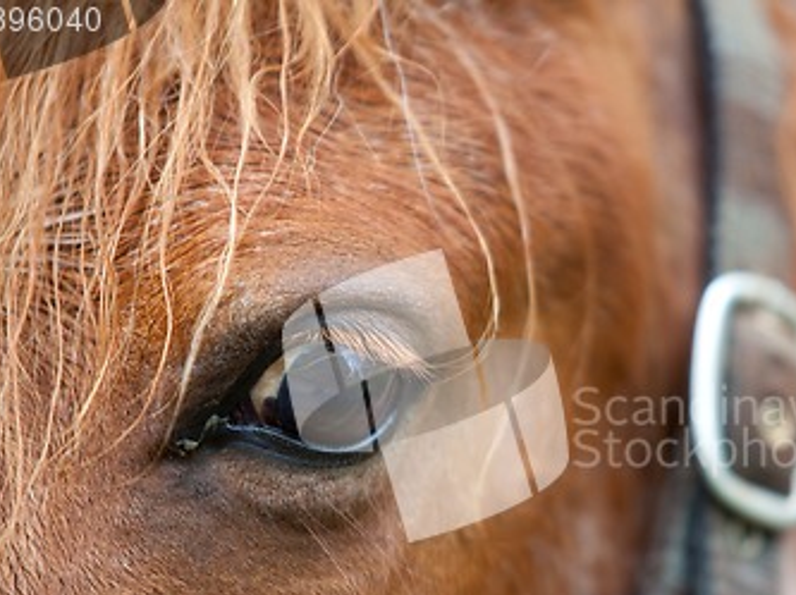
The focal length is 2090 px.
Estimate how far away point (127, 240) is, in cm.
37.9
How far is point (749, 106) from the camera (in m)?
0.464
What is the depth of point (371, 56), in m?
0.411
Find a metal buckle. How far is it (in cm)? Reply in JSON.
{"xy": [713, 397], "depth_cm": 43.9}
